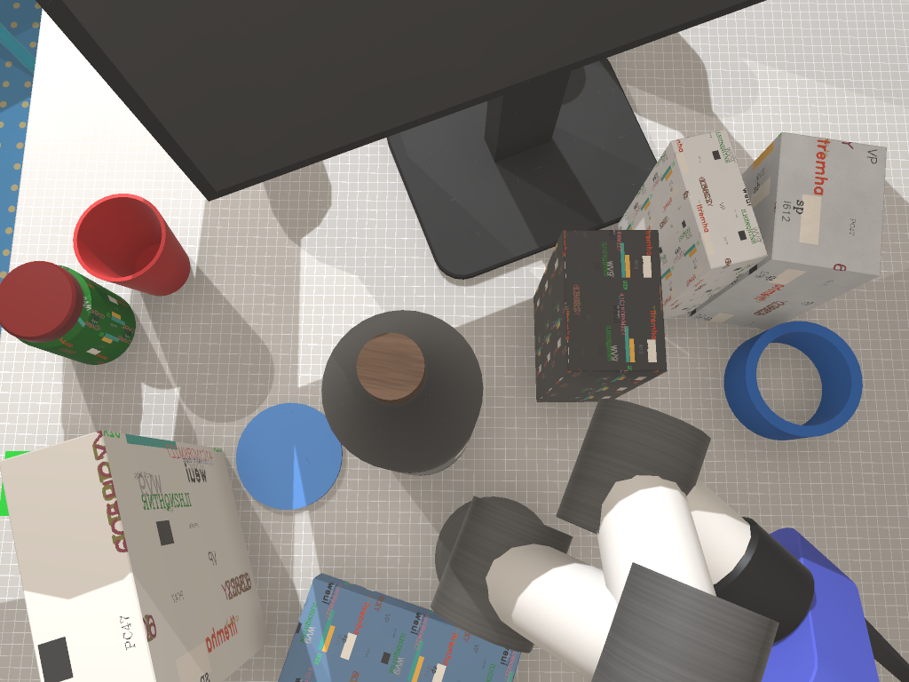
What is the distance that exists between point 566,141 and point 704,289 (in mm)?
203

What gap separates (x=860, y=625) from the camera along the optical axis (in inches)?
18.22

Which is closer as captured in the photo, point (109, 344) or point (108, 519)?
point (108, 519)

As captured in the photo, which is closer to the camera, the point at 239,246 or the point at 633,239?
the point at 633,239

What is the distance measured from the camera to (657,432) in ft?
1.40

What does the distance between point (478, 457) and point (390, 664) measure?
17.4cm

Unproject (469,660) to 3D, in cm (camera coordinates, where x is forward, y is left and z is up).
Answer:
(55.9, -1.1, -24.1)

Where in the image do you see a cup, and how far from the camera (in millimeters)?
(130,245), 638 millimeters

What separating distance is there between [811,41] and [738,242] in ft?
1.12

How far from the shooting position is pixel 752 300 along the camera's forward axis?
572mm

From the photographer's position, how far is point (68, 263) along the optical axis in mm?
657

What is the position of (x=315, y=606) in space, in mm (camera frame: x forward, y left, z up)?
(567, 106, -203)

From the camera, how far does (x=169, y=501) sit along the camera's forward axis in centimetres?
47.8

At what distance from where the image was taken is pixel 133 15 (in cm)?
32.7

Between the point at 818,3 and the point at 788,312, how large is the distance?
0.33m

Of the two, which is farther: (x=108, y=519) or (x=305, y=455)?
(x=305, y=455)

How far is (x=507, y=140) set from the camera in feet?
2.07

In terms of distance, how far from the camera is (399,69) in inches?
17.62
